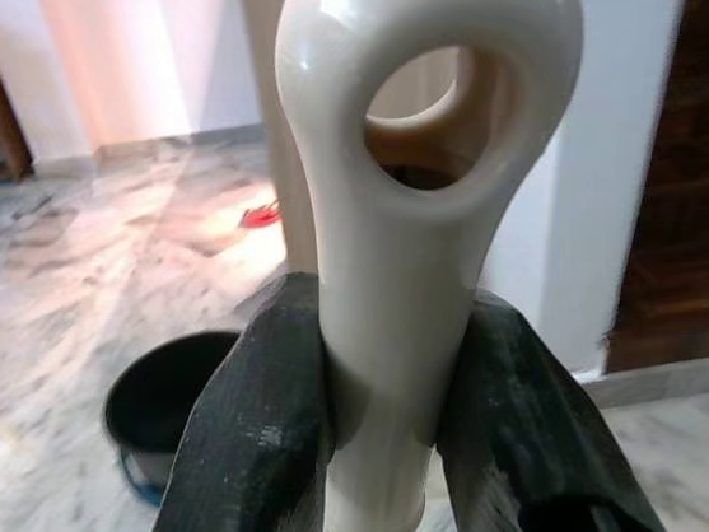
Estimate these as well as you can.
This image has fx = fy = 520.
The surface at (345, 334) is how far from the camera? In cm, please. Around 6.8 centimeters
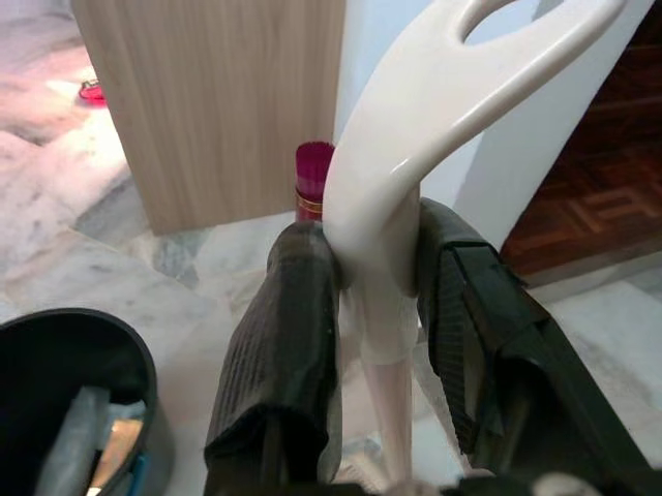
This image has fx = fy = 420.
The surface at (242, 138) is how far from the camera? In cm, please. Around 87.3 centimeters
